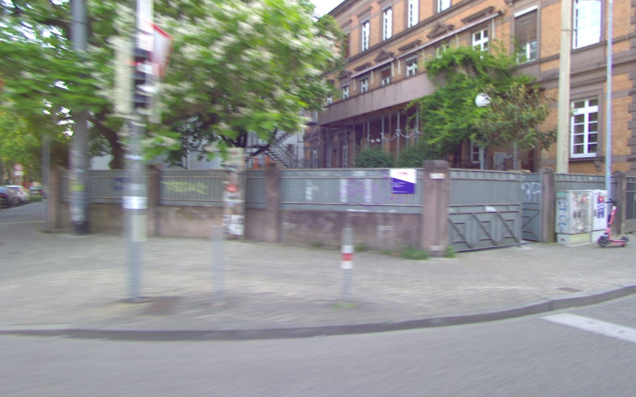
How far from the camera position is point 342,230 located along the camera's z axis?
9769 mm

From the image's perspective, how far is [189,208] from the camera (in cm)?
1125

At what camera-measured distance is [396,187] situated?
30.7 feet

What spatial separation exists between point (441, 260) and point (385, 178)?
6.69 feet

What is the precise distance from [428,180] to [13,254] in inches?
342

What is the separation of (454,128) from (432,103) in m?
3.13

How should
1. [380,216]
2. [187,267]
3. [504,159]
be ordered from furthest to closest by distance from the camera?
1. [504,159]
2. [380,216]
3. [187,267]

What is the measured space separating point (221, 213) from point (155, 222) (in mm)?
2049

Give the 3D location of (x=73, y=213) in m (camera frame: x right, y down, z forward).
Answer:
(-6.48, 0.39, 11.46)

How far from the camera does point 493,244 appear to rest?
33.3 ft

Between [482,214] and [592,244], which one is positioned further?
[592,244]

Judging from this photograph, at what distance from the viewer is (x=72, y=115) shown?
25110 mm

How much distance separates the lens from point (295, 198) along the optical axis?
33.6ft

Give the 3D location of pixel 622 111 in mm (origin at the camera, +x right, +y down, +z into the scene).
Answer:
(11311, -3099, 16070)

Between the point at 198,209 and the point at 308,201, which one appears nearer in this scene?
the point at 308,201

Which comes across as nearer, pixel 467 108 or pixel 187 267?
pixel 187 267

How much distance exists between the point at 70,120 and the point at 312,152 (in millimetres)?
19909

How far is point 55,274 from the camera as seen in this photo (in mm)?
7066

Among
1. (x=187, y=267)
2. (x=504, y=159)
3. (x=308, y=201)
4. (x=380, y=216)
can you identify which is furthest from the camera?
(x=504, y=159)

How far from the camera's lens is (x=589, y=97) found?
20.6 meters

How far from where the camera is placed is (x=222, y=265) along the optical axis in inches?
306

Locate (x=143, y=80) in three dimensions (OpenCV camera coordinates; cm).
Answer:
(-211, -138, 522)

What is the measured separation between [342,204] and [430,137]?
10483 mm
